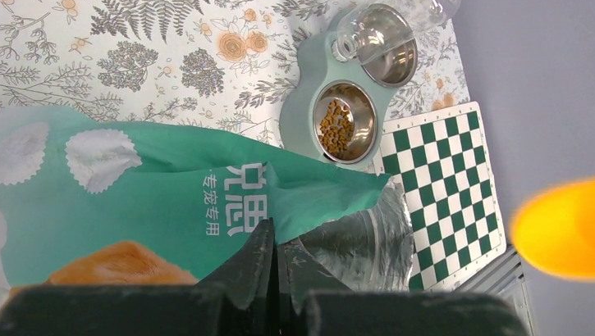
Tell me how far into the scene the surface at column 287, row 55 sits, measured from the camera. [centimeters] 53.2 cm.
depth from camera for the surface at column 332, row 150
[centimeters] 53.1 cm.
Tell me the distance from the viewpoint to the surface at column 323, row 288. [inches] 3.2 in.
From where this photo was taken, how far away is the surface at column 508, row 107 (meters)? 0.751 m.
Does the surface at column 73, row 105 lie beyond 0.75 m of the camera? No.
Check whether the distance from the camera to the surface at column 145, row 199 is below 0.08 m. No.
